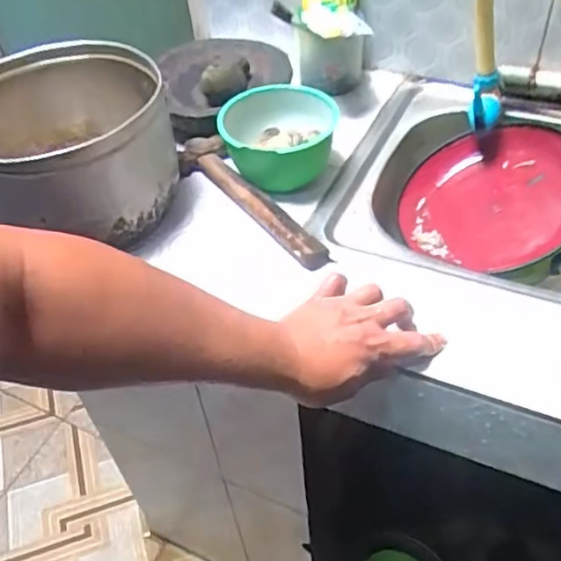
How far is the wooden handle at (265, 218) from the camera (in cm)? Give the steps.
Edges: (204, 155), (324, 266)
Physical size ≈ 18.1 cm
Apparent size = √((324 − 204)² + (266 − 155)²) = 163 px
Focal length ≈ 610 px
Distance = focal length × physical size / apparent size = 610 × 18.1 / 163 = 67.7 cm
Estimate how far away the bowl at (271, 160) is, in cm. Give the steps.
Edges: (216, 119), (339, 119)
Physical size ≈ 14.5 cm
Apparent size = 339 − 216 = 123 px
Distance = focal length × physical size / apparent size = 610 × 14.5 / 123 = 71.9 cm
